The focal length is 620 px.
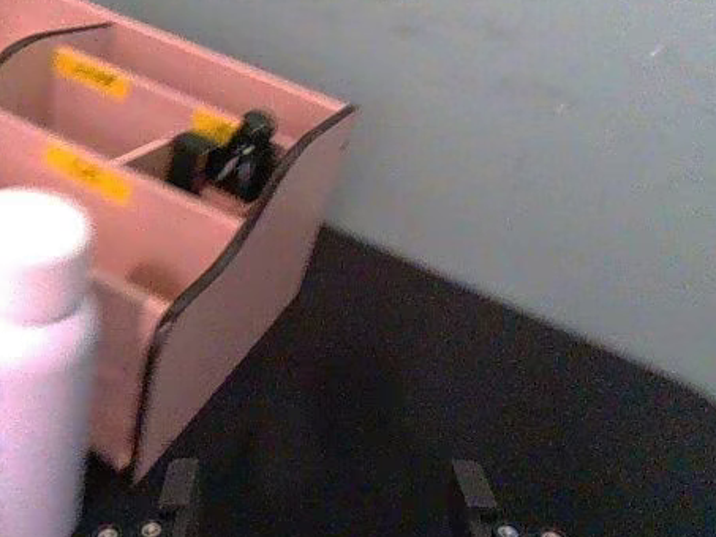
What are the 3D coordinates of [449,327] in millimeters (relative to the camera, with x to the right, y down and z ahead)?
(65, 43, 459)

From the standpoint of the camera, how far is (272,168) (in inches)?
11.88

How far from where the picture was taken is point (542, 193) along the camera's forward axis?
0.47m

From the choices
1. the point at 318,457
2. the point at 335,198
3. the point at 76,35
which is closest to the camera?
the point at 318,457

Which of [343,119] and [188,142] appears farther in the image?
[343,119]

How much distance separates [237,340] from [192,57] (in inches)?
6.88

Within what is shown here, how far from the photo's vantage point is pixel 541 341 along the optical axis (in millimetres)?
484

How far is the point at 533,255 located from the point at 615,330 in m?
0.09

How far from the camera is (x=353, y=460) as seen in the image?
327mm

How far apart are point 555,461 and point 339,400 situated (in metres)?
0.14

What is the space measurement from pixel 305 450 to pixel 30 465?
0.498ft

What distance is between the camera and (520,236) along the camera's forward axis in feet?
1.62

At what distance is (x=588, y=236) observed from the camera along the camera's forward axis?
1.566 feet

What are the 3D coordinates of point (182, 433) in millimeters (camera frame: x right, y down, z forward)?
(-88, 83, 302)

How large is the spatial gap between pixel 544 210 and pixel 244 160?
0.884 ft

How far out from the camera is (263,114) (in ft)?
0.96

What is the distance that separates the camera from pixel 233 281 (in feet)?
0.91

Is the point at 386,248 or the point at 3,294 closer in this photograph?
the point at 3,294

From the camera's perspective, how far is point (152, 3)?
49.7 centimetres

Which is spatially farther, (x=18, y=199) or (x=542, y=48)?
(x=542, y=48)

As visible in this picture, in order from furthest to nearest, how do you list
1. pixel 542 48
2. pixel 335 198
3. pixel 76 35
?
pixel 335 198
pixel 542 48
pixel 76 35

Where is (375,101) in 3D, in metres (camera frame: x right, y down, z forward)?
(0.012, -0.127, 0.479)

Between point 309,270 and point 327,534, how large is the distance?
215 millimetres
